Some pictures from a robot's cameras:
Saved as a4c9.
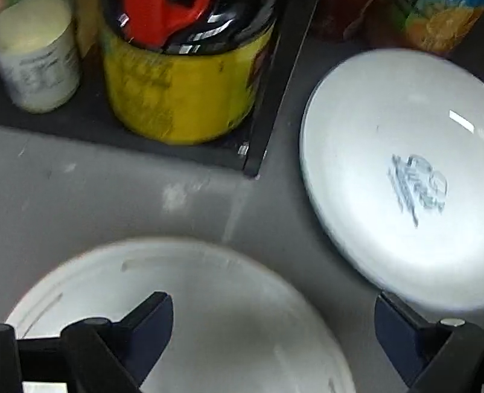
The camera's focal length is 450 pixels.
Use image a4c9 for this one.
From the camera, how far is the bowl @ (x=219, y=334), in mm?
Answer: 233
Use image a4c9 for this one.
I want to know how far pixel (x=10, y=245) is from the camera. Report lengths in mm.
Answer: 250
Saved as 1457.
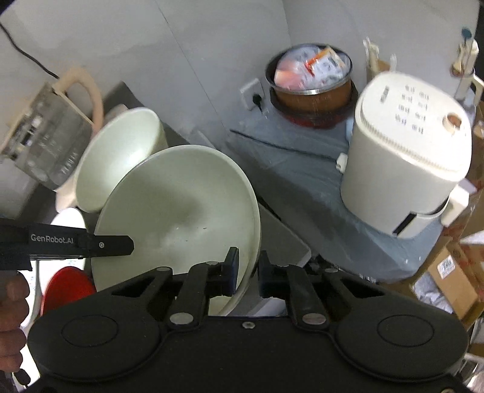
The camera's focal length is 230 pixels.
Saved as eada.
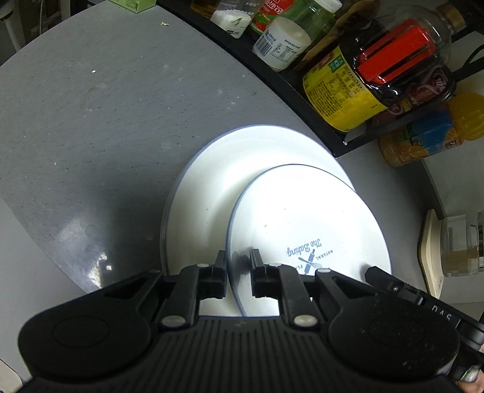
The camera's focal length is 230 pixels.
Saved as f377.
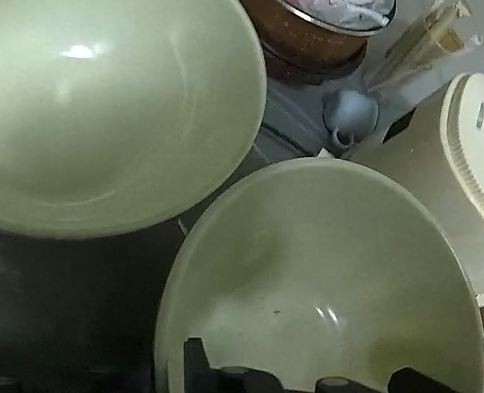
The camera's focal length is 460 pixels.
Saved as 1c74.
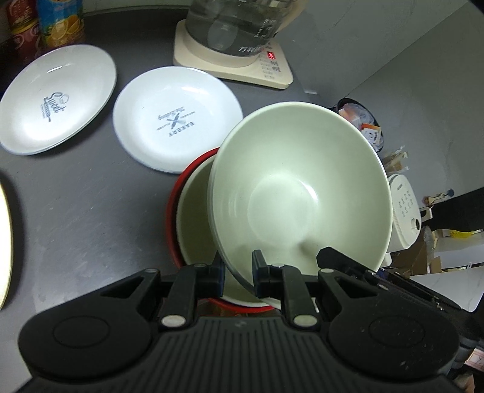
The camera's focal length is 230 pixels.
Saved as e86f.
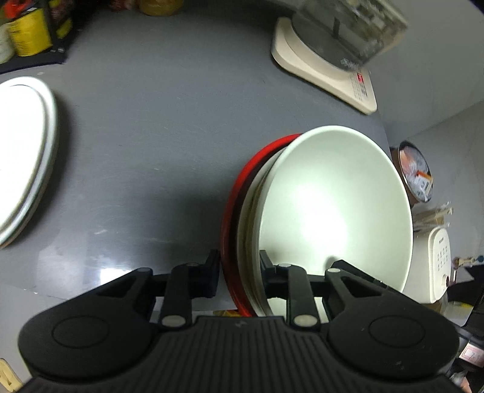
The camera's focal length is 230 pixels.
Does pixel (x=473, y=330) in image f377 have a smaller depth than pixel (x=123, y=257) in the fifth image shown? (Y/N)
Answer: Y
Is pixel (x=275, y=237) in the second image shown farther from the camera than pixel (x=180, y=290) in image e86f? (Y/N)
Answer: Y
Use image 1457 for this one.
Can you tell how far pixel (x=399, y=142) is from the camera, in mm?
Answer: 218
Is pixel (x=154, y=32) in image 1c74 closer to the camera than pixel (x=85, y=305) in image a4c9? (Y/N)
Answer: N
